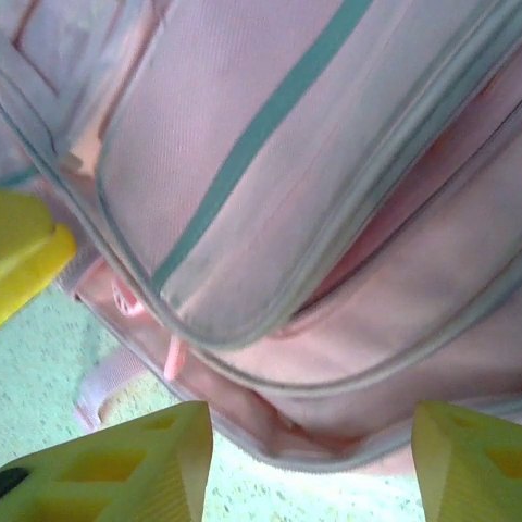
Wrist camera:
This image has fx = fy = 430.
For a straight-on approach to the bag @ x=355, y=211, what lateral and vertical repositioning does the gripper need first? 0.013 metres to the right, then 0.031 metres up.
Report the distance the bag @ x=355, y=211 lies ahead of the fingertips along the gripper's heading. About 0.050 metres.
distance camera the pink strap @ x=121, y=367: About 0.287 metres.
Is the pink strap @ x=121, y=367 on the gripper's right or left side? Left.
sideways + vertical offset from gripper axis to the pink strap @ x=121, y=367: 0.127 metres to the left, then 0.117 metres down.
